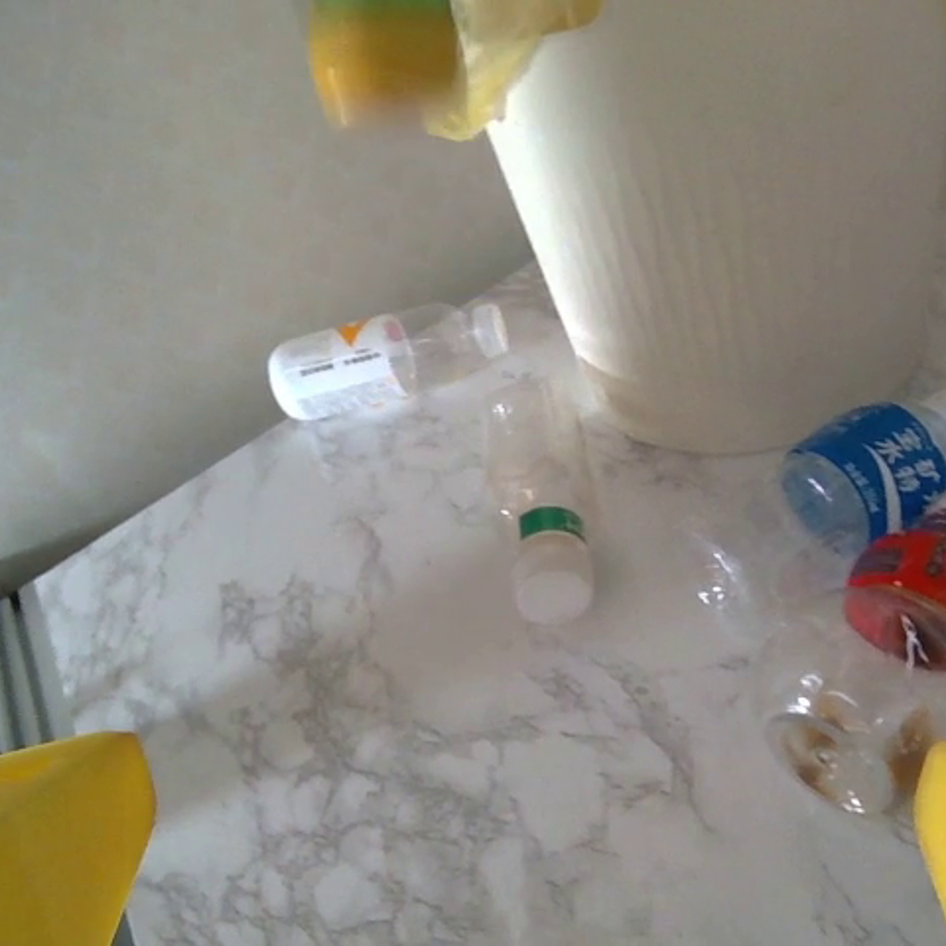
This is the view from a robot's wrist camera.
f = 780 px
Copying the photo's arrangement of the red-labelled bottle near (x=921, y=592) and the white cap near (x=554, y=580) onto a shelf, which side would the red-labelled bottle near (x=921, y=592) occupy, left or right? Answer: right
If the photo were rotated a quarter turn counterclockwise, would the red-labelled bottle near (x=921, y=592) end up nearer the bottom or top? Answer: top
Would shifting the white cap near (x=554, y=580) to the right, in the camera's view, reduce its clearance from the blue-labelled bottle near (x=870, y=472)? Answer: yes
